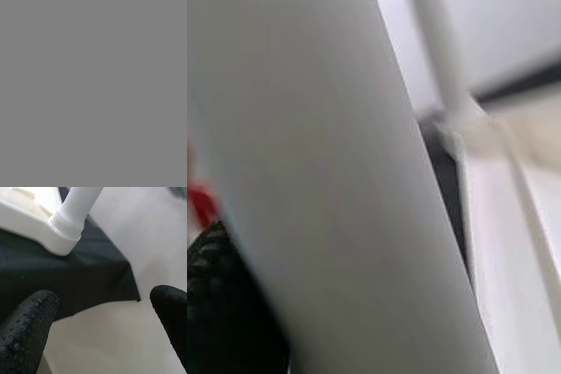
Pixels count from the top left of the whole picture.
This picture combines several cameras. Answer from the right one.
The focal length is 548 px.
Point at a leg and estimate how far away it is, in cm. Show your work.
Pixel: (288, 152)
Endpoints: (210, 176), (404, 84)
Apparent size = √((404 − 210)² + (176 − 84)²) = 215 px
Physical size ≈ 2.7 cm
Distance = focal length × physical size ÷ apparent size = 548 × 2.7 ÷ 215 = 6.9 cm
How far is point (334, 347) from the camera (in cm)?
7.6
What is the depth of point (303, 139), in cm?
6.5
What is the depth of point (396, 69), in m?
0.072
